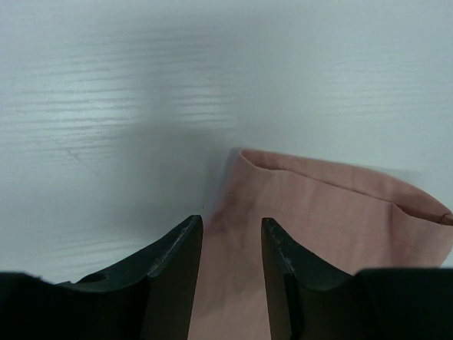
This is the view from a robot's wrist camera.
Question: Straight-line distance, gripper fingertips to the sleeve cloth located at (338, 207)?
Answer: It measures 6.5 cm.

